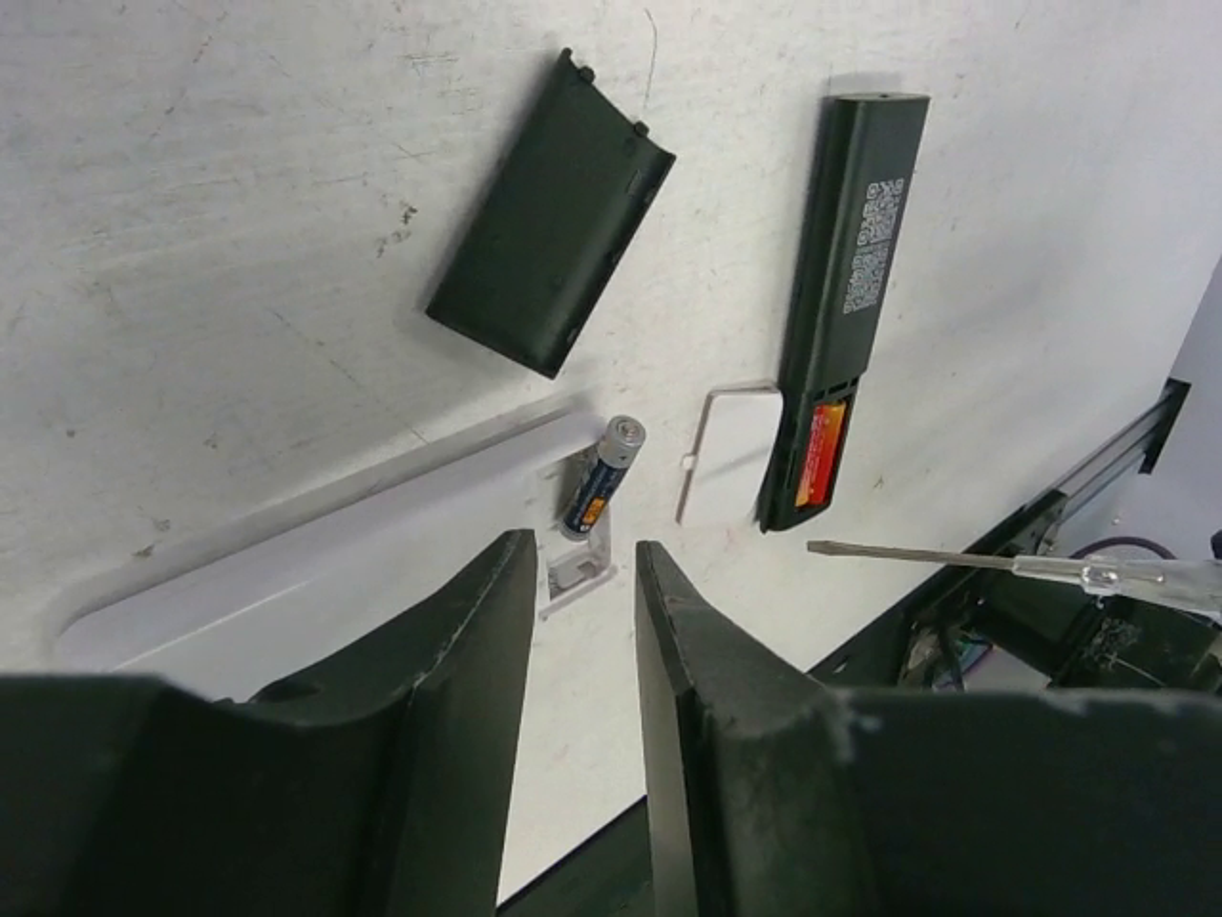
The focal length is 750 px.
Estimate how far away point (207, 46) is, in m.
0.118
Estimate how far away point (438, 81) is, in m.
0.143
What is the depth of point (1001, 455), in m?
0.433
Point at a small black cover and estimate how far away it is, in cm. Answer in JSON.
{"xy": [579, 180], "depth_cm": 16.8}
